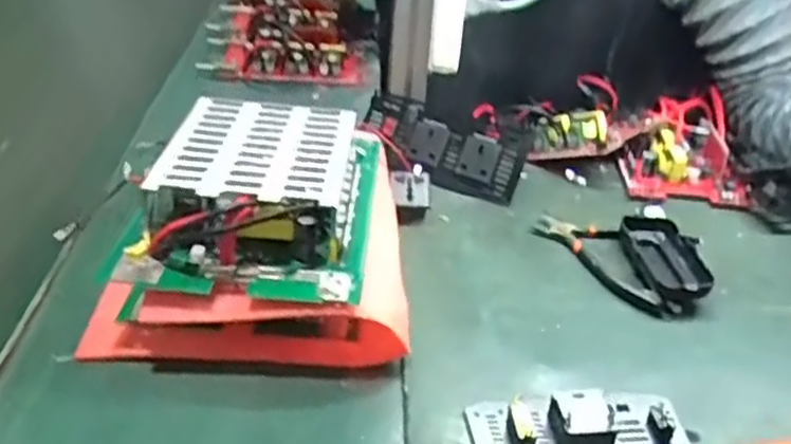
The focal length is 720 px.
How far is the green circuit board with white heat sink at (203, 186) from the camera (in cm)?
58.0
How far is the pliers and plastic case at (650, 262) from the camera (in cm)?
64.7
